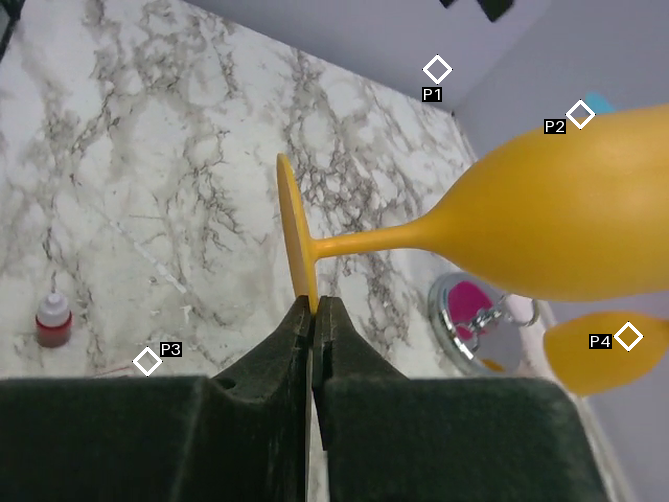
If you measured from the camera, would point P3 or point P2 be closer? Point P3
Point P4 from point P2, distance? 422 millimetres
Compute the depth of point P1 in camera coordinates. 808 millimetres
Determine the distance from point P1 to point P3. 749 millimetres
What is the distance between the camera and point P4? 395 millimetres
